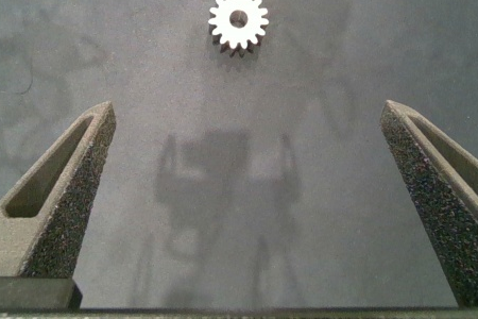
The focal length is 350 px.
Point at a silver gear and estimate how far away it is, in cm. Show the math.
Location: (238, 6)
Opposite edges: (216, 26), (267, 11)
Size in the image = sqrt((267 - 216)**2 + (26 - 11)**2) = 53 px
Actual size ~ 4.5 cm
Distance = focal length * actual size / size in the image = 350 * 4.5 / 53 = 29.7 cm
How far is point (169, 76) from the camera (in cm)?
31.7
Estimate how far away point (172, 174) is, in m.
0.317
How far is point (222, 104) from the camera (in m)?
0.317
